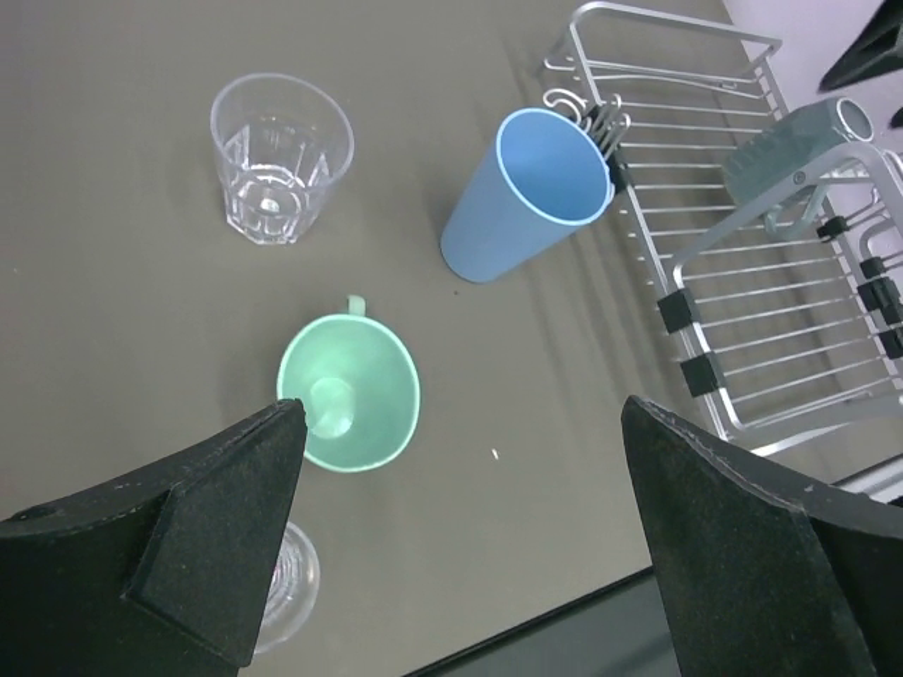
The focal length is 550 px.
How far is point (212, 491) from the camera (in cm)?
9.6
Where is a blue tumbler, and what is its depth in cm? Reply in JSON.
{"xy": [541, 184], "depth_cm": 41.7}
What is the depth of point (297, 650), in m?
0.33
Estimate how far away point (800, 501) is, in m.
0.08
